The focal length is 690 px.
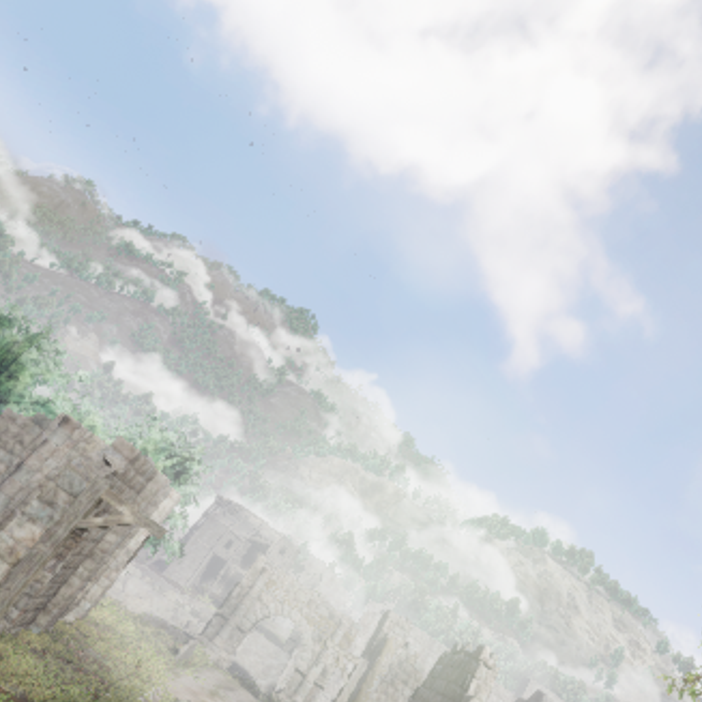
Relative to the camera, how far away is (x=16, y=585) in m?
12.1

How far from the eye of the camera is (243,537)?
263 ft

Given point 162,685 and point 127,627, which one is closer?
point 162,685

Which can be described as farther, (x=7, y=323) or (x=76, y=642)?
(x=7, y=323)

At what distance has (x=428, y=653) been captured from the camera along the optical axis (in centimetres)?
7147

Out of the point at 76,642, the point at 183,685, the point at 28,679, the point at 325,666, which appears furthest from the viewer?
the point at 325,666

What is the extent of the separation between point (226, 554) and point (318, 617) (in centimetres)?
3967

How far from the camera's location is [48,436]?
98.5 feet

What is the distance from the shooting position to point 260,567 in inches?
1721

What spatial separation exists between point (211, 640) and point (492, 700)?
133ft

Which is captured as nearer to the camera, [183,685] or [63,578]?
[63,578]

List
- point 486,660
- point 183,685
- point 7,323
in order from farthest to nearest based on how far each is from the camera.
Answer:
point 7,323, point 183,685, point 486,660

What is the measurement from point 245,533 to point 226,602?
39123mm

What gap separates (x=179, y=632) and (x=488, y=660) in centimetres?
2817

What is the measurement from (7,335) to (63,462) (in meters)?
6.74

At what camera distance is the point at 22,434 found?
99.5ft

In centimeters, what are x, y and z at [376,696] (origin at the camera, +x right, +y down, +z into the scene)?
(149, 1612, 3314)

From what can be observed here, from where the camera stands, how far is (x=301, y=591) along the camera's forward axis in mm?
43267

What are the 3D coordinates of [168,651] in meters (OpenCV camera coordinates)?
(-8.37, 14.30, 35.12)

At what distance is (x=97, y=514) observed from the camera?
2151 cm

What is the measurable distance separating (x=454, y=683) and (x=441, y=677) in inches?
63.2

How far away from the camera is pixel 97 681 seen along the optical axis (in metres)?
22.9

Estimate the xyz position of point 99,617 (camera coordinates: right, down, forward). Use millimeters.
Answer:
(-10472, 11382, 31920)
